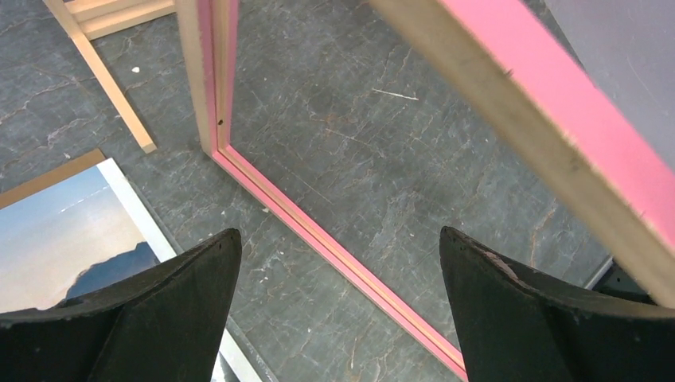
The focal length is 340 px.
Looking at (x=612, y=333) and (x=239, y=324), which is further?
(x=239, y=324)

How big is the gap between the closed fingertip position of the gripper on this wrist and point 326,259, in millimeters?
255

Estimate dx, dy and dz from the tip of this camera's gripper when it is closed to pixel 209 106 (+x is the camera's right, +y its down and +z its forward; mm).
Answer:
(-99, -83, 110)

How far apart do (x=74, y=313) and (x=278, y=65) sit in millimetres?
397

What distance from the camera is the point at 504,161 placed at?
1.662 ft

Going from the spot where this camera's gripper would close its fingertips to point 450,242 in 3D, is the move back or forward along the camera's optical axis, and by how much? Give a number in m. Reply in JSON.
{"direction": "back", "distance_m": 0.018}

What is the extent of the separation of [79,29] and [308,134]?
24.3cm

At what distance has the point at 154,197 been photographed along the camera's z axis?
35.0 cm

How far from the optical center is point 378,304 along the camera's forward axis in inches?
16.04

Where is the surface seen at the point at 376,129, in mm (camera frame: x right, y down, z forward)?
(44, -81, 447)

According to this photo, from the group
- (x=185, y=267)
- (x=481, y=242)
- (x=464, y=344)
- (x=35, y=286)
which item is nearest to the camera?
(x=185, y=267)

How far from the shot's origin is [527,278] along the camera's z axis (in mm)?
89

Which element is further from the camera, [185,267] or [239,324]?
[239,324]

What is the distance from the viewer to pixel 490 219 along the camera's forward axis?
48.1 cm

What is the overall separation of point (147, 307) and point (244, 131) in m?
0.334

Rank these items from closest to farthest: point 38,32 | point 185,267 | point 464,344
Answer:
point 185,267 → point 464,344 → point 38,32

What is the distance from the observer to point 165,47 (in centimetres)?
37.8

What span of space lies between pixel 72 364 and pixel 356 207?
367mm

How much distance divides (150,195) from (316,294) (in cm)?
20.3

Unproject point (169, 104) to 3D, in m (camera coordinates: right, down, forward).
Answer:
(-0.188, -0.094, 0.369)

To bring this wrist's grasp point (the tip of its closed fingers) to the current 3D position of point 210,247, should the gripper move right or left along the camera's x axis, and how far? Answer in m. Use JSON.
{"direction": "left", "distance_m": 0.043}

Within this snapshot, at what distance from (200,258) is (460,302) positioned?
0.089 m

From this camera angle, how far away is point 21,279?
0.992ft

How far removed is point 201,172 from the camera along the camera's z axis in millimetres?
369

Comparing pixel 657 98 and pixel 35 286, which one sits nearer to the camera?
pixel 35 286

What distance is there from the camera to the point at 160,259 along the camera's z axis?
1.115ft

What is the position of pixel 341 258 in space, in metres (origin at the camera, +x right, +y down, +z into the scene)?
(-0.002, 0.077, 0.402)
